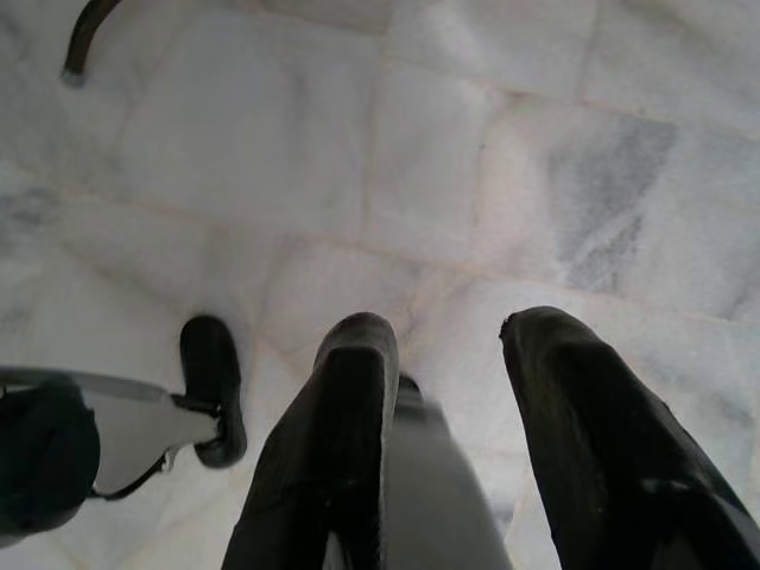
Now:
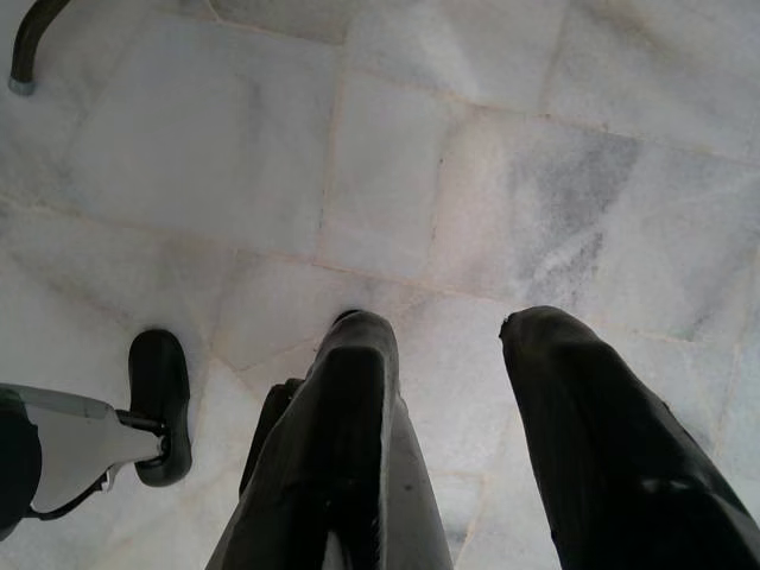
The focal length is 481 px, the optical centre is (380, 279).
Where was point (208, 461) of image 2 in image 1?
[256, 445]
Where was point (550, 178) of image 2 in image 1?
[588, 163]
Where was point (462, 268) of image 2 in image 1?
[504, 252]
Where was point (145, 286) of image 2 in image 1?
[193, 272]
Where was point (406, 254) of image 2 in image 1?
[449, 238]
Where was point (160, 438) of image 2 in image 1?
[216, 420]
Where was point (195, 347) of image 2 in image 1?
[242, 332]
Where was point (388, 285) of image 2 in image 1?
[432, 269]
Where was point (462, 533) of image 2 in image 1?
[509, 513]
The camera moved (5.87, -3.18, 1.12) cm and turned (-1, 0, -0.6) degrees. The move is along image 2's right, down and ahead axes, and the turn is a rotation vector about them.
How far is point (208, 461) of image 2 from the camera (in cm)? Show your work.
In image 1: (256, 445)
Lens distortion: small
Corrected for the turn = (256, 445) rotated by (1, 0, 0.6) degrees = (255, 434)
Shift in x = 255 − 208 = 47 px
Pixels from centre = 255 − 380 = -125 px
Depth = (focal length × move right − pixels from centre × move ahead) ÷ shift = (481 × 5.87 − (-125) × 1.12) ÷ 47 = (2823.47 − (-140)) ÷ 47 = 2963.47 ÷ 47 = 63.1 cm
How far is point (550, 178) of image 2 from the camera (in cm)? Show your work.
In image 1: (588, 163)
Lens distortion: small
Corrected for the turn = (588, 163) rotated by (1, 0, 0.6) degrees = (590, 156)
Shift in x = 590 − 550 = 40 px
Pixels from centre = 590 − 380 = 210 px
Depth = (focal length × move right − pixels from centre × move ahead) ÷ shift = (481 × 5.87 − 210 × 1.12) ÷ 40 = (2823.47 − 235.2) ÷ 40 = 2588.27 ÷ 40 = 64.7 cm
